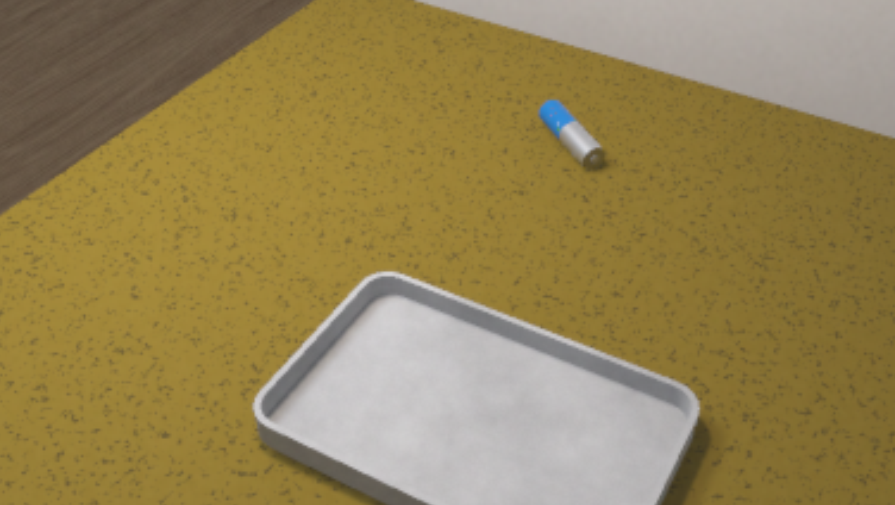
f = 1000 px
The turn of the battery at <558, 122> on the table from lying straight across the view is 67°.
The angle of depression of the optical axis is 42°.
